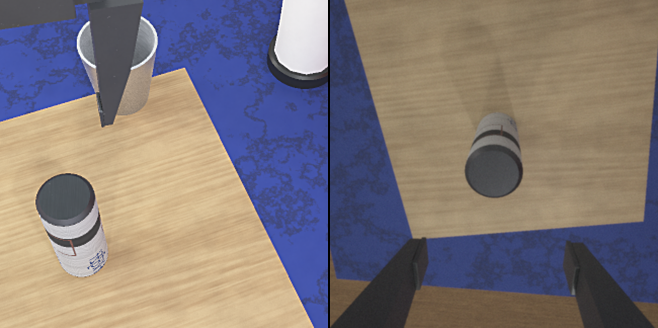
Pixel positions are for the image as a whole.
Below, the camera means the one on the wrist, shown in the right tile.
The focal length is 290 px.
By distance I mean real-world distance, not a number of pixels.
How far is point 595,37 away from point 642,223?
0.27m

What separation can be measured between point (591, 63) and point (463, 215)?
27.0 centimetres

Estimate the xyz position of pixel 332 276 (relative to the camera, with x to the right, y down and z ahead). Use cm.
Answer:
(-77.7, 54.1, 136.4)

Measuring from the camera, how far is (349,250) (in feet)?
1.54

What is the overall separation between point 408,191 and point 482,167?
20.5 cm

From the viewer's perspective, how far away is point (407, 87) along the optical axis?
1.185 feet

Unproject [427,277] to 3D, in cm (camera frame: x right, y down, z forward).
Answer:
(-11.4, 19.2, 48.4)

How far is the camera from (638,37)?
33.0cm

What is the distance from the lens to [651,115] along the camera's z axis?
36.4cm

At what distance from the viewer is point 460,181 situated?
41.0cm

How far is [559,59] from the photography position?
34.2 cm

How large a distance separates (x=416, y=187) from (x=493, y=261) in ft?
0.57

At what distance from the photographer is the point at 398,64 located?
351 millimetres

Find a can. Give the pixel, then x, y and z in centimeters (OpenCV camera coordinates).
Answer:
(494, 157), at (0.1, -0.5, 25.0)

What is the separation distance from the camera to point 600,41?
33.3 cm
